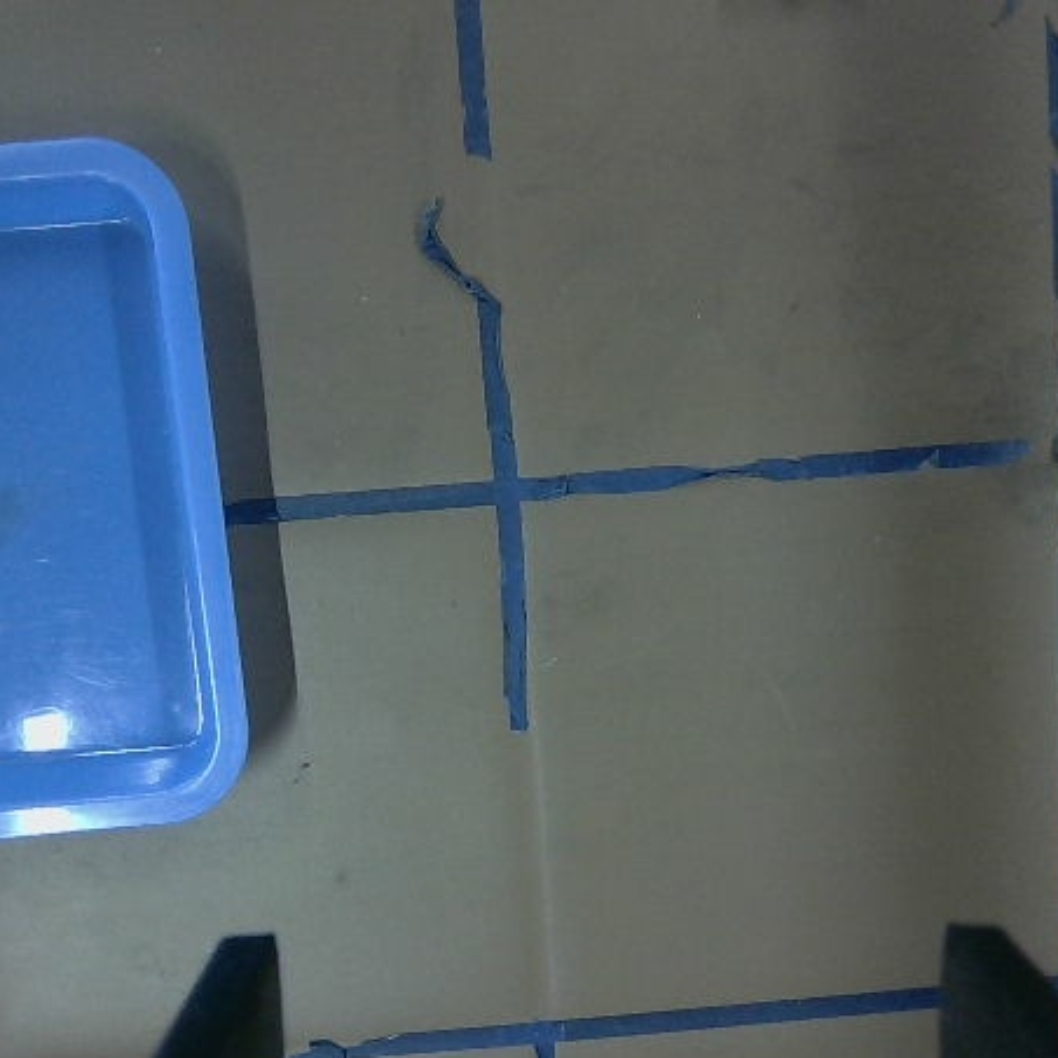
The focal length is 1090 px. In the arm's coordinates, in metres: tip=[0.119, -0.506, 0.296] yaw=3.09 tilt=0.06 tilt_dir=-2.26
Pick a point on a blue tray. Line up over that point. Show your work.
Blue tray: at (8, 642)
Going straight down, the gripper lands at: (532, 666)
Error right in the picture ≈ -0.215 m
Error up in the picture ≈ 0.017 m
Picture right, in the arm's axes = (cos(yaw), sin(yaw)) = (cos(3.09), sin(3.09)) = (-0.999, 0.052)
Picture up, in the arm's axes = (-sin(yaw), cos(yaw)) = (-0.052, -0.999)
Move = error right · picture right + error up · picture up = -0.215 · (-0.999, 0.052) + 0.017 · (-0.052, -0.999) = (0.214, -0.028) m
Target = tip + move = (0.119, -0.506) + (0.214, -0.028) = (0.333, -0.534) m
Length of the move = √(0.214² + (-0.028)²) = 0.216 m
Lined up before the move (within 0.02 m)? 0.216 ≥ 0.02, so no
